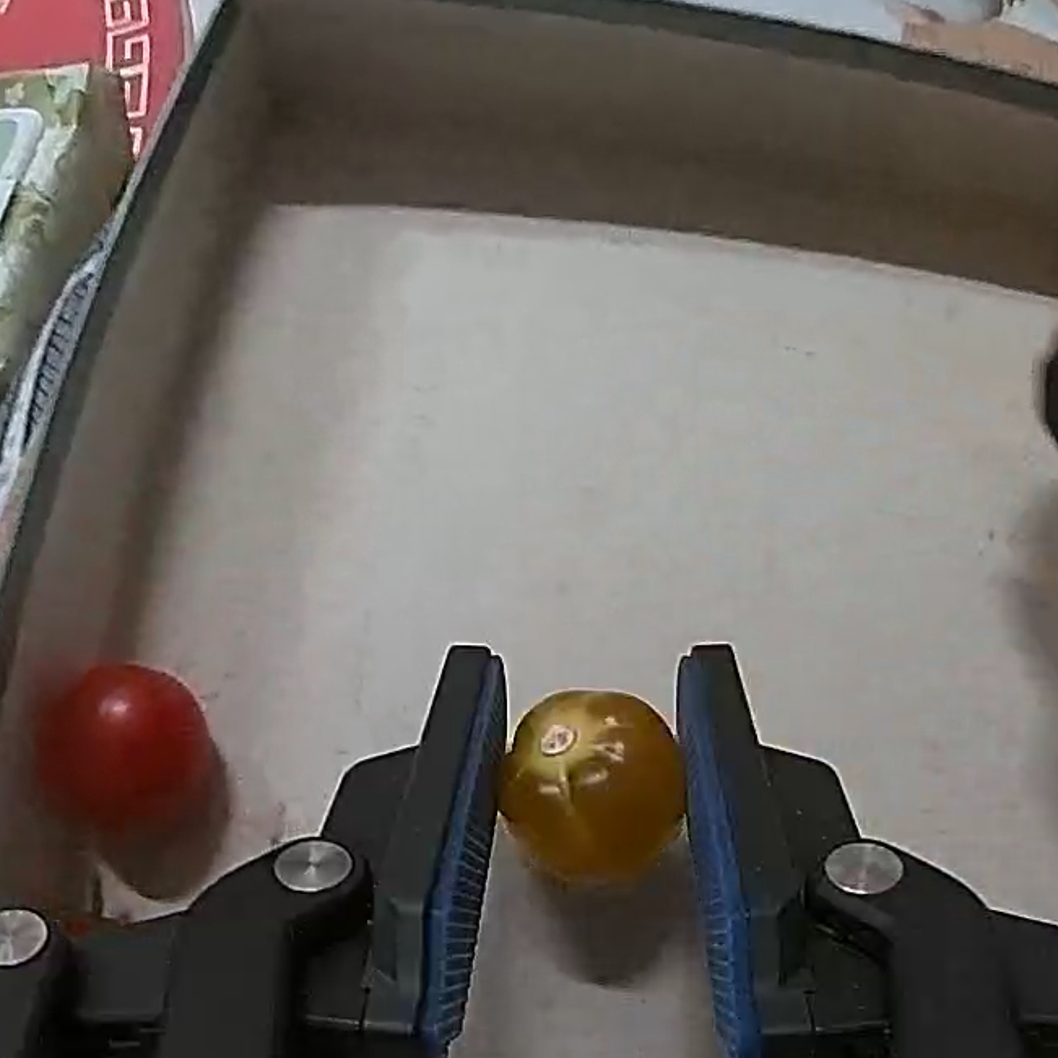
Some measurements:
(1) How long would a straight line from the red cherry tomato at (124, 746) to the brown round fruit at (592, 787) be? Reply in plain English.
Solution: Straight-line distance, the red cherry tomato at (124, 746) to the brown round fruit at (592, 787): 6.0 centimeters.
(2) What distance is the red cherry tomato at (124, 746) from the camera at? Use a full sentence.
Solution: The camera sees the red cherry tomato at (124, 746) at a depth of 11.4 centimeters.
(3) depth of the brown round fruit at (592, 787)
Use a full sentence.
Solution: Relative to the camera, the brown round fruit at (592, 787) sits at a depth of 10.8 centimeters.
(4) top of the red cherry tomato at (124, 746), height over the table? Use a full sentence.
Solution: Measured up from the table, the highest point of the red cherry tomato at (124, 746) is at 2.7 centimeters.
